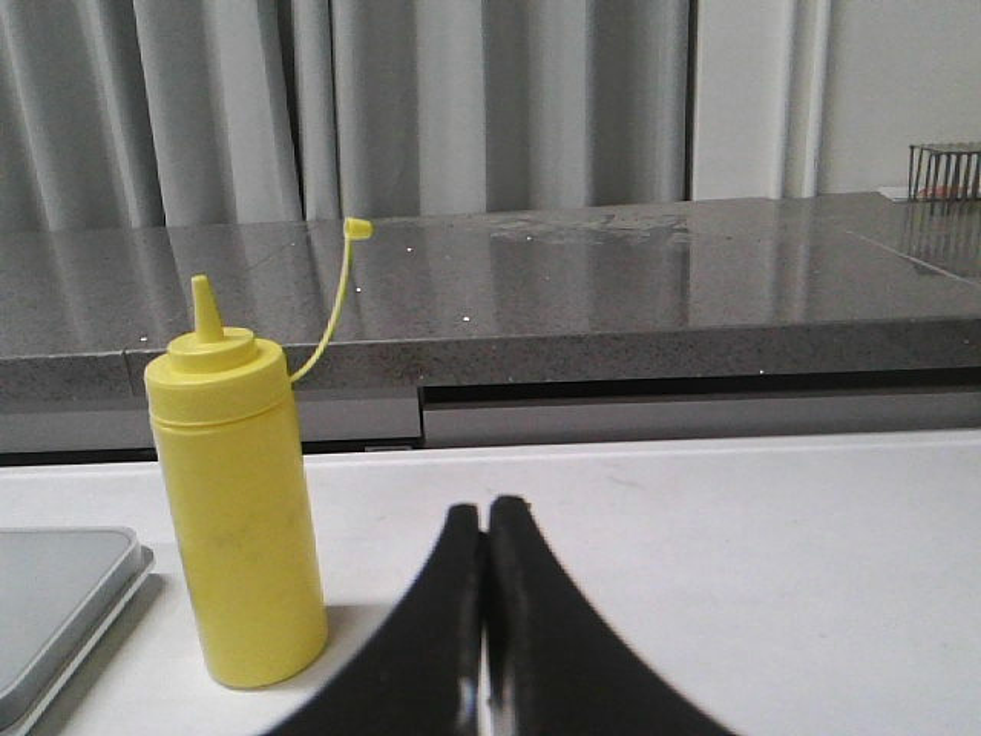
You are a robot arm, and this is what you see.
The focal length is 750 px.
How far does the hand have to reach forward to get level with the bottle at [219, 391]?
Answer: Roughly 20.0 centimeters
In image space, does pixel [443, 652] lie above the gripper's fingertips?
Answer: No
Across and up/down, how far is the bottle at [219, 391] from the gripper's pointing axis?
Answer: Left: 11.9 centimeters, down: 6.0 centimeters
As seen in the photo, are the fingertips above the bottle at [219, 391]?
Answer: No
